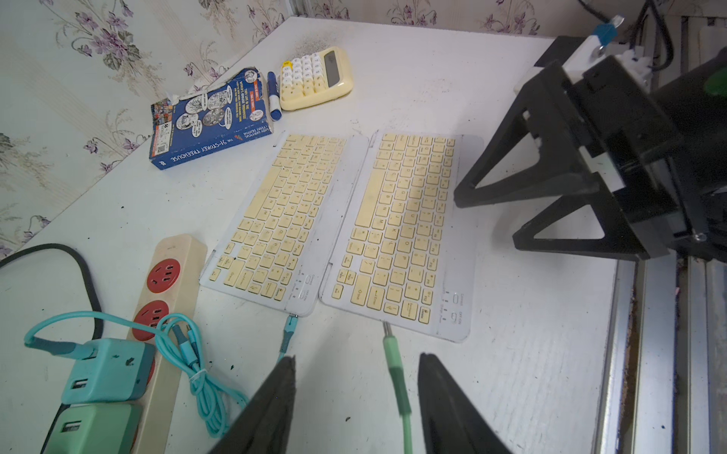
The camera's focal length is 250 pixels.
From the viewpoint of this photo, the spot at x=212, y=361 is 257 mm away.
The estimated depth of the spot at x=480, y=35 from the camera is 461 mm.
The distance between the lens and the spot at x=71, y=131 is 434 mm.
